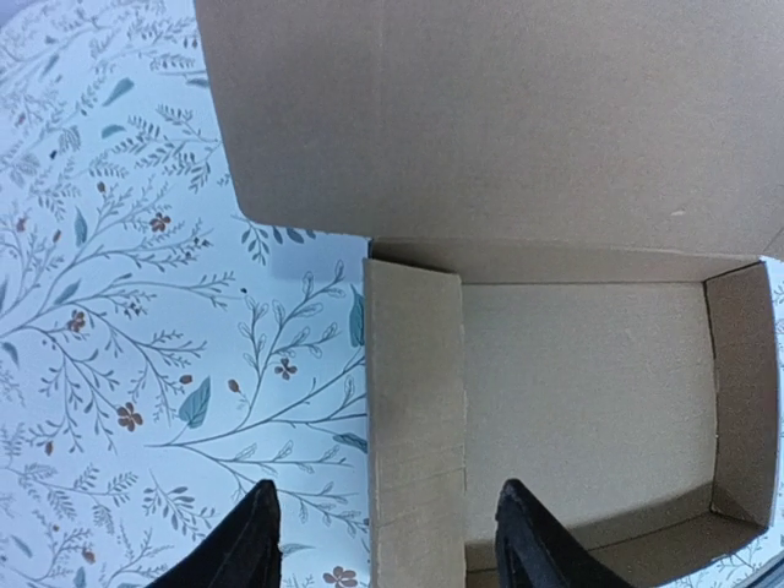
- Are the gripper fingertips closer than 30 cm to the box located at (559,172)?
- yep
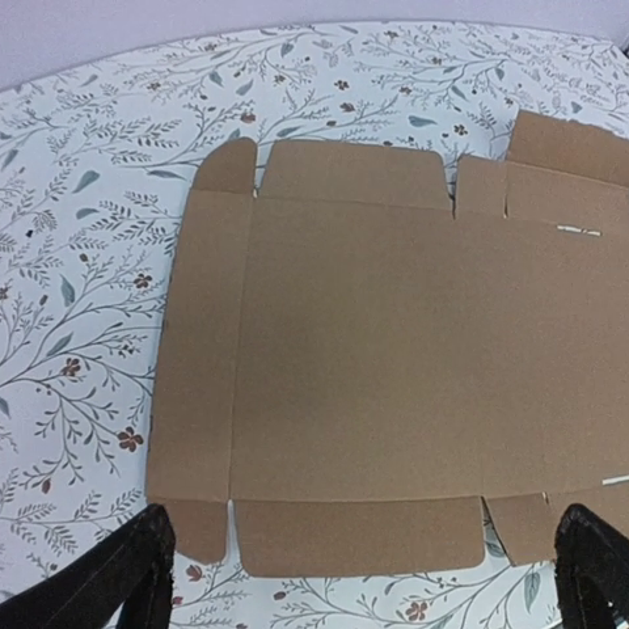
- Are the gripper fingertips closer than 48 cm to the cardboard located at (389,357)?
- yep
